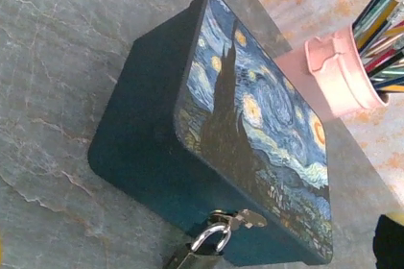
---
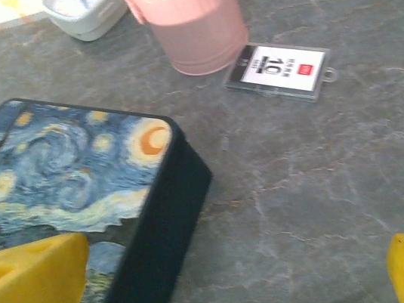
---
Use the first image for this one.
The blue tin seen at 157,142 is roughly 0.185 metres across.
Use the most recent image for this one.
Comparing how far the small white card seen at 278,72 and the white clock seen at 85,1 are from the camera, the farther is the white clock.
